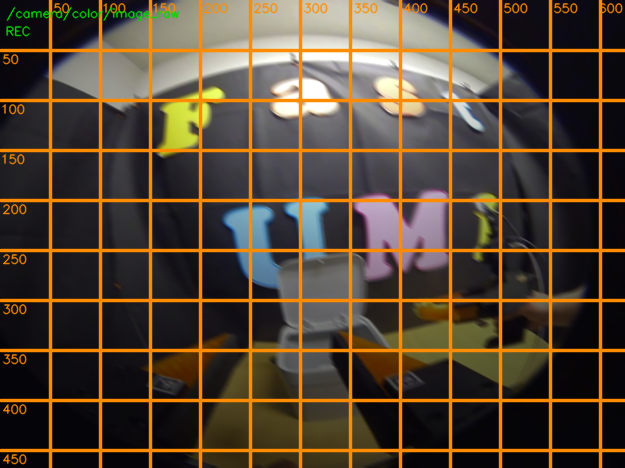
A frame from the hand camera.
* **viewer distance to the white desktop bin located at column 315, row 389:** 31.8 cm.
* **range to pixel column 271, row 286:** 67.4 cm.
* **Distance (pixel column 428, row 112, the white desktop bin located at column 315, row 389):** 107.5 cm.
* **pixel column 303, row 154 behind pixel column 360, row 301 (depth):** 16.2 cm.
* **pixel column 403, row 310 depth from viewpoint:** 71.3 cm.
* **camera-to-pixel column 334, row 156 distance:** 63.2 cm.
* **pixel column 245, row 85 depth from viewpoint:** 60.3 cm.
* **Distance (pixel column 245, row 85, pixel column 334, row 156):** 51.1 cm.
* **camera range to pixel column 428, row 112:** 61.7 cm.
